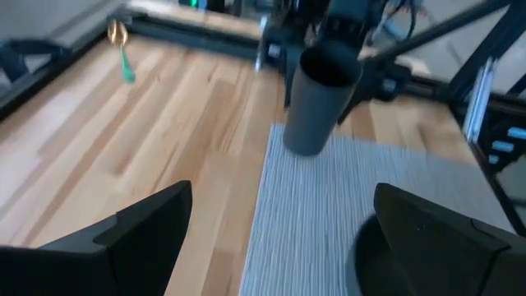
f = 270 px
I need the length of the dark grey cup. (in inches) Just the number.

6.2

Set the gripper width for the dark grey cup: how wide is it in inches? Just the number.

2.6

